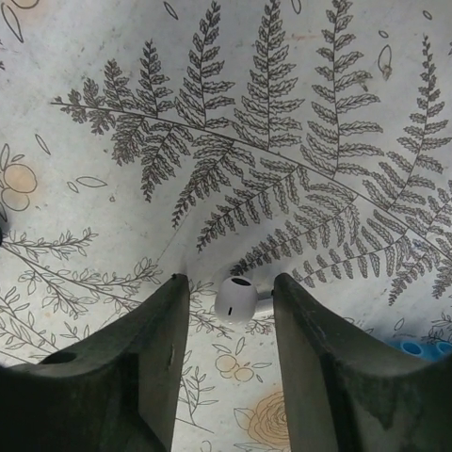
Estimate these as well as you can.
How far sideways must you move the gripper to be aligned with the white earbud, in cm?
0.4 to the right
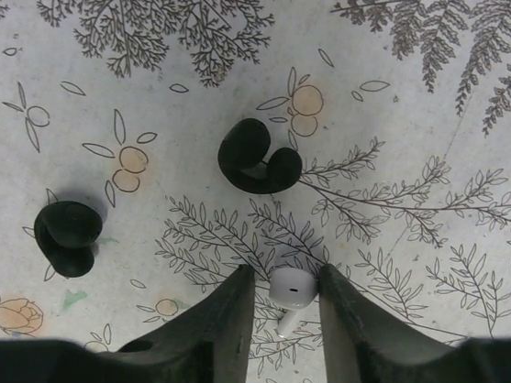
How far sideways must you move the gripper to be aligned with the white earbud, in cm?
0.3 to the right
